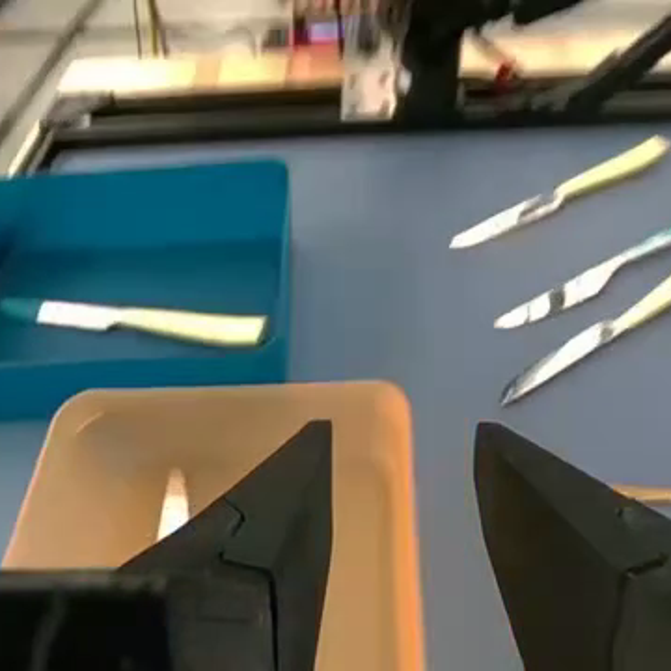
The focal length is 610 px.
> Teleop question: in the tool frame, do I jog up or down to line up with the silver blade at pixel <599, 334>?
down
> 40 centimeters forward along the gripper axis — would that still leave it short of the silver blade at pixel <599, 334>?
no
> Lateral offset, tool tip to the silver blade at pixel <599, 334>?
right 15.6 centimeters
